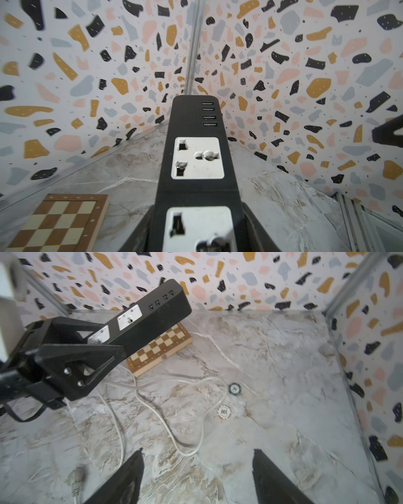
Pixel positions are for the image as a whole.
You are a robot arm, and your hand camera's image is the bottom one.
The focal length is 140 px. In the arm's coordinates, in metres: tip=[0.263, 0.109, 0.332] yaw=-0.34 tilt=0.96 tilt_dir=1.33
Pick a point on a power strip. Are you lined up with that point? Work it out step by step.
Power strip: at (152, 311)
Spot straight below the gripper: (215, 458)
Gap right in the picture ≈ -0.055 m
Gap up in the picture ≈ 0.140 m
Picture right, in the arm's axes = (cos(yaw), sin(yaw)) = (cos(-0.34), sin(-0.34)) = (0.943, -0.333)
Picture up, in the arm's axes = (-sin(yaw), cos(yaw)) = (0.333, 0.943)
Move = gap right * picture right + gap up * picture up = -0.055 * (0.943, -0.333) + 0.140 * (0.333, 0.943) = (-0.005, 0.150) m
Goal = tip + move = (0.263, 0.109) + (-0.005, 0.150) = (0.258, 0.259) m
Distance to move = sqrt((-0.005)^2 + 0.150^2) = 0.150 m
Lined up (within 0.02 m)? 0.150 >= 0.02, so no
